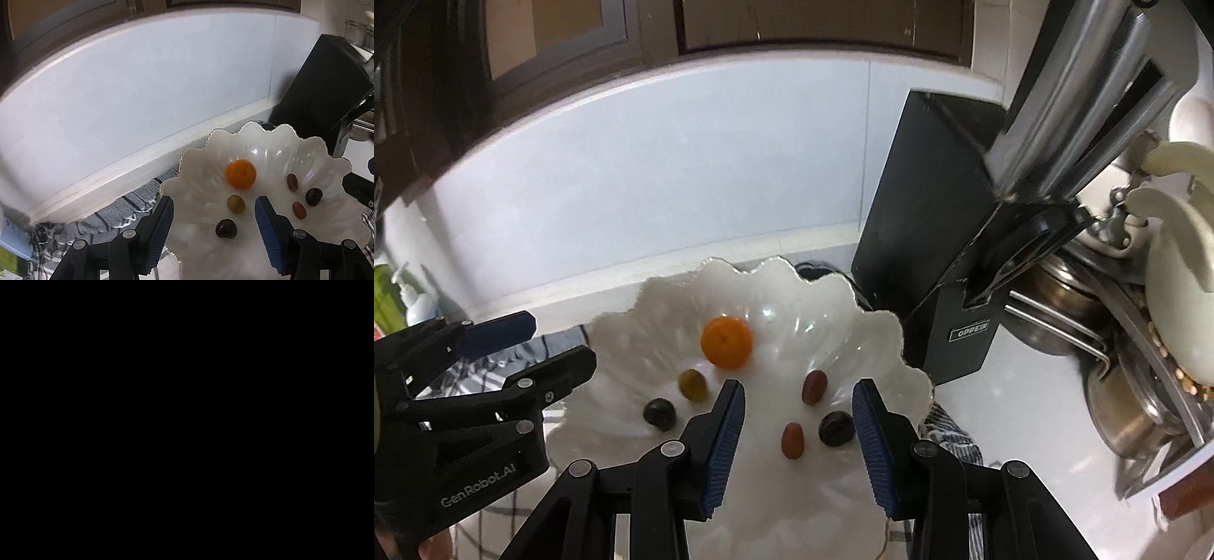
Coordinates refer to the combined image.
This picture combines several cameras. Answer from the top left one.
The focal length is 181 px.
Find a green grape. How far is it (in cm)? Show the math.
Position in the image: (235, 204)
Opposite edges: (228, 197), (243, 211)
Size in the image = √((243 - 228)² + (211 - 197)²) = 21 px
Physical size ≈ 3.0 cm
Distance = focal length · physical size / size in the image = 181 · 3.0 / 21 = 25.9 cm
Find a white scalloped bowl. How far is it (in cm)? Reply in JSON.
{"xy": [318, 159], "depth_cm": 26.3}
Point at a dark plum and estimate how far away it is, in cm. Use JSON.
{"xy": [226, 227], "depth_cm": 22.0}
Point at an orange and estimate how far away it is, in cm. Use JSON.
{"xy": [241, 174], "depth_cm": 26.2}
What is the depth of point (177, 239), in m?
0.19
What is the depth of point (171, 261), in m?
0.21
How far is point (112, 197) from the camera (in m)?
0.28
